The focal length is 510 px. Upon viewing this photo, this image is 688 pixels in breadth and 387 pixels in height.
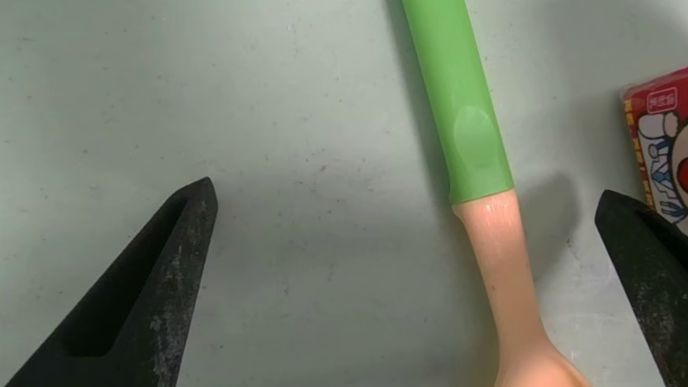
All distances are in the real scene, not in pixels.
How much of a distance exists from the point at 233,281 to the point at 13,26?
0.081m

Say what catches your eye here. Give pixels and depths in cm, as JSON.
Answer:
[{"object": "pasta spoon", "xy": [492, 247], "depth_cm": 12.1}]

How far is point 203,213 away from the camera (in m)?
0.116

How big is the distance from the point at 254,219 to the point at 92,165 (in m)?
0.042

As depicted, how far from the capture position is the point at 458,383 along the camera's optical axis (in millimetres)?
134

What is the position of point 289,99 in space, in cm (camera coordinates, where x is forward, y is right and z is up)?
(13.1, -1.4, 2.4)

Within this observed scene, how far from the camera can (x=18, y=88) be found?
12.8 cm

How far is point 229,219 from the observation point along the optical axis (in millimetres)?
131

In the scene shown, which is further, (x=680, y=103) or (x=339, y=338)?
(x=339, y=338)

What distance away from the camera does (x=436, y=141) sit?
13.3 centimetres

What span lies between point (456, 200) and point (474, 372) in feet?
0.159

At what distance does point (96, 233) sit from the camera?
12.9cm

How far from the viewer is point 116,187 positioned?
0.129m

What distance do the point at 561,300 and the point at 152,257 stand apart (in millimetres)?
104

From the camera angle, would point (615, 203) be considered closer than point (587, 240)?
Yes

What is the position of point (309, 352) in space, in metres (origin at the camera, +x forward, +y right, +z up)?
(0.132, -0.009, -0.042)

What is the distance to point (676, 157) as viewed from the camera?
4.52 inches
